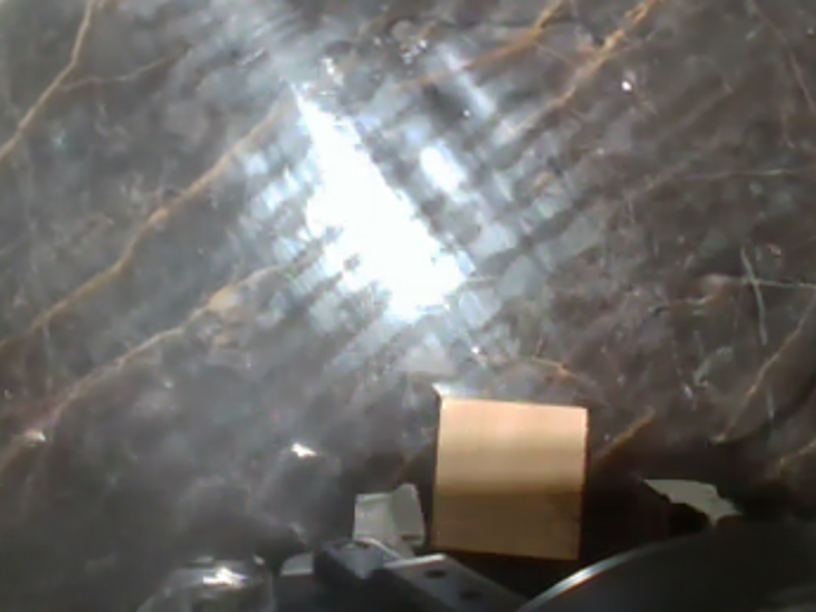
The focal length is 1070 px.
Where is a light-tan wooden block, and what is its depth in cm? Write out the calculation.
Pixel: (507, 490)
Edges: (503, 555), (515, 404)
Size in the image = √((515 − 503)² + (555 − 404)²) = 151 px
Real size ≈ 3.0 cm
Depth = focal length × real size / size in the image = 1070 × 3.0 / 151 = 21.3 cm
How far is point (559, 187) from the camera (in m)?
0.25
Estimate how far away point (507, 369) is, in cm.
24.2
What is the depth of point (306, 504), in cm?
24.1
